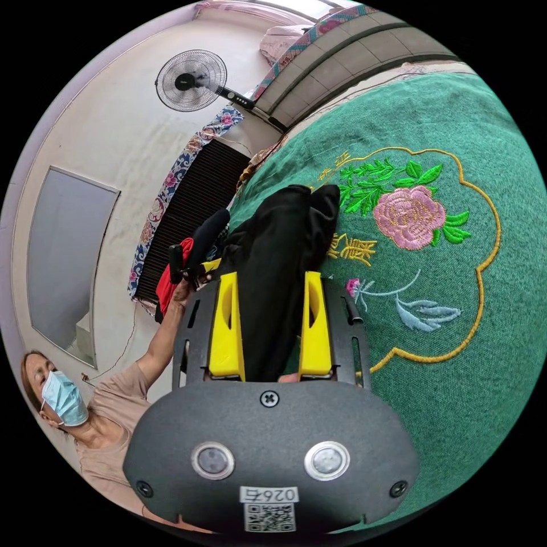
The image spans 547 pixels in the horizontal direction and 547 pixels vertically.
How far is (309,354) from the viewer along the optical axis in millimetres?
65

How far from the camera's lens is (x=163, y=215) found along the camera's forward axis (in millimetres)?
908

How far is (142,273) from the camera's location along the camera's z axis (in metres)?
0.938

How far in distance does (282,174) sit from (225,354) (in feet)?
1.517

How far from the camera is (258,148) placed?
111.6cm

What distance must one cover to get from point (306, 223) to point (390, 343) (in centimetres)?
14.1

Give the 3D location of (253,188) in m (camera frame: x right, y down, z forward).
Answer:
(-0.086, -0.366, 0.609)

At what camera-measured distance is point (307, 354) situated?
0.213ft

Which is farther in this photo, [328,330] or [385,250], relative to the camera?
[385,250]

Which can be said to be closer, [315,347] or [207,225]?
[315,347]

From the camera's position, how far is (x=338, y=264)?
0.159 metres

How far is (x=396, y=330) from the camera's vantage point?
0.091 metres

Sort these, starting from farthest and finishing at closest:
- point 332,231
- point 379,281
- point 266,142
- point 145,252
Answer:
point 266,142 > point 145,252 > point 332,231 > point 379,281

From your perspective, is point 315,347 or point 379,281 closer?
point 315,347

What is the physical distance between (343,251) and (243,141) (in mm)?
1434

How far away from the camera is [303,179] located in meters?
0.283

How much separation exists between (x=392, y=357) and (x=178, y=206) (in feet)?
4.159

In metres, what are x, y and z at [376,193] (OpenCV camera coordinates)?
(0.108, -0.088, 0.136)

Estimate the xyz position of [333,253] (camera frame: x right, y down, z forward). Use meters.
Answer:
(0.064, -0.025, 0.167)

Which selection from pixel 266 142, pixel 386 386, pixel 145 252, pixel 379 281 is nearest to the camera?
pixel 386 386

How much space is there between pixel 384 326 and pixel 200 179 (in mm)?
1278

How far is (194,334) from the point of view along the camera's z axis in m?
0.072

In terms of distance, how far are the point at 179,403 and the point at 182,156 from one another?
4.468ft
